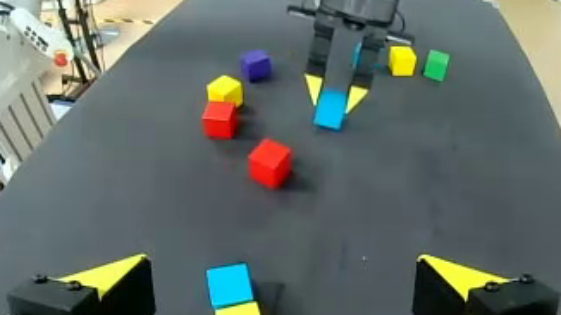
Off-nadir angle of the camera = 43°
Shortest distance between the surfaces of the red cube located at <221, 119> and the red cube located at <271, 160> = 5.0 centimetres
